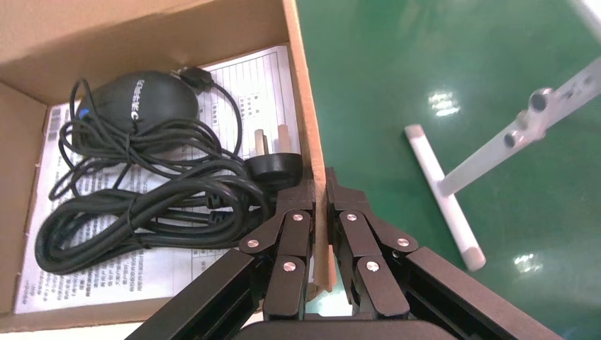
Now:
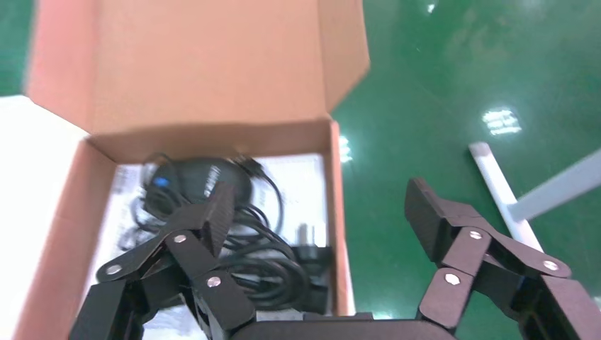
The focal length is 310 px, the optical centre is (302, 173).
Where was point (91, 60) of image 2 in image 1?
out of view
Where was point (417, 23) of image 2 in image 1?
[360, 7]
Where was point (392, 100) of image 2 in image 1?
[336, 84]
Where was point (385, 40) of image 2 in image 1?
[329, 23]
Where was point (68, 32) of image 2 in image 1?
out of view
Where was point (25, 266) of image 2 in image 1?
out of view
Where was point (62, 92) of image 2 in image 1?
out of view
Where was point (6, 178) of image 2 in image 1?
out of view
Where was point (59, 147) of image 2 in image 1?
out of view
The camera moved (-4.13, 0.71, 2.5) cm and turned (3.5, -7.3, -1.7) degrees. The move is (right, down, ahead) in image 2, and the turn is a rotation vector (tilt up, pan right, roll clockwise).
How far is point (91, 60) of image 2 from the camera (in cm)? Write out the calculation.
Match in image 1: out of view, so can't triangulate
Estimated depth ~ 29.2 cm
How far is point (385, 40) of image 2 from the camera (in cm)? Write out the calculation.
Match in image 1: (329, 23)
Lens distortion: small
Corrected for the turn = (329, 23) rotated by (-3.5, 7.3, 1.7) degrees = (372, 44)
Parallax in x = 372 - 385 = -13 px
Pixels from centre = 372 - 302 = 70 px
Depth = (focal length * move right - pixels from centre * move ahead) / parallax = (310 * (-4.13) - 70 * 2.5) / (-13) = (-1280.3 - 175) / (-13) = -1455.3 / (-13) = 111.9 cm
